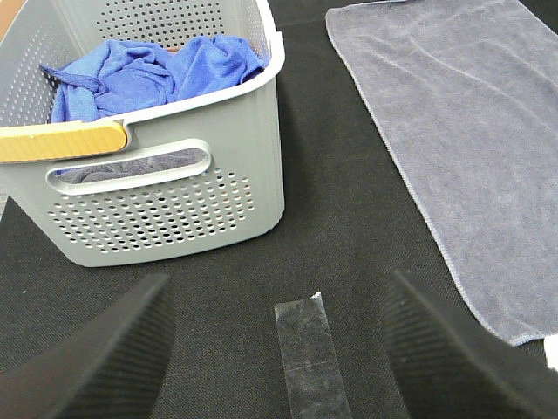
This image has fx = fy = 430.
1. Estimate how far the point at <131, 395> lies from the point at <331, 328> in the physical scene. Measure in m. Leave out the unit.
0.302
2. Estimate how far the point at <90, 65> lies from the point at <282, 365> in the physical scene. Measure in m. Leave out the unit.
0.404
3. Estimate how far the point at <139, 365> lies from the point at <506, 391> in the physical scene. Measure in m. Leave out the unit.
0.071
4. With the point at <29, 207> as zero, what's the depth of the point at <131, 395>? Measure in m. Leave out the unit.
-0.260
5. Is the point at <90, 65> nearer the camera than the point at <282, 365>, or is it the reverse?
point at <282, 365>
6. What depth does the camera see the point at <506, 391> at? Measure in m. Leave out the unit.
0.065
